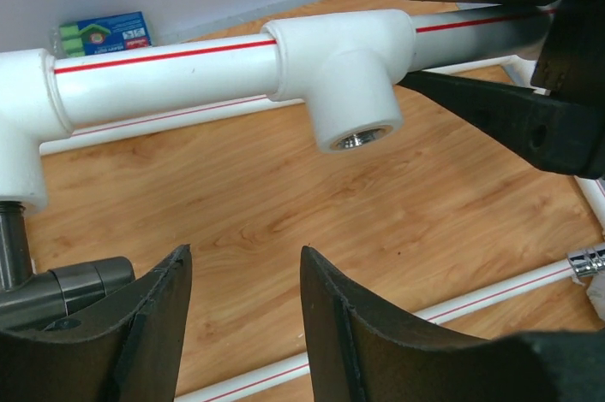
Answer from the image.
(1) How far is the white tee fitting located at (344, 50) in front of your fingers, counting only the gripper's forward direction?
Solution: 0.065 metres
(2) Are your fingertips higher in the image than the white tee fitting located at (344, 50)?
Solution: no
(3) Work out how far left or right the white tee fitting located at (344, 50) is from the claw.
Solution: 0.040 metres to the right
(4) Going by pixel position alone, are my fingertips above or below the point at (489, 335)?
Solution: above
